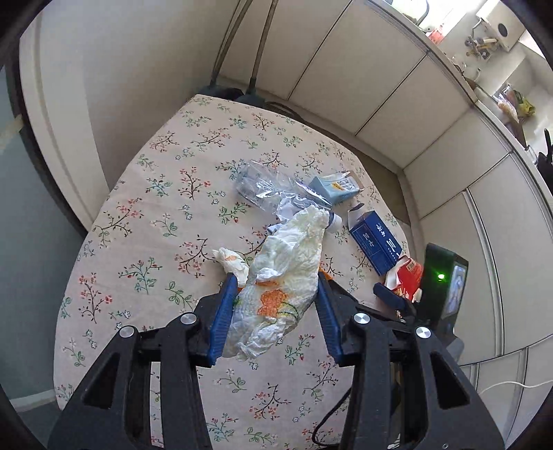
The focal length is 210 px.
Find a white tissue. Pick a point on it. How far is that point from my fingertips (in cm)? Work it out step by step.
Where the fingertips would meet: at (275, 281), depth ≈ 13.1 cm
White tissue: at (269, 310), depth ≈ 10.3 cm
Forward = object depth - fingertip depth = 10.3 - 13.1 = -2.8 cm
Right of the fingertips ≈ -0.3 cm
Down from the fingertips ≈ 0.8 cm
Total distance = sqrt(forward^2 + right^2 + down^2) = sqrt((-2.8)^2 + (-0.3)^2 + 0.8^2) = 2.9 cm
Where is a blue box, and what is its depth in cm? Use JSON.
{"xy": [373, 236], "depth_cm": 35.7}
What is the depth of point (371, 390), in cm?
4.2
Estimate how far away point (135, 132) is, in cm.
43.0
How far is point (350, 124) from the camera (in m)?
0.961
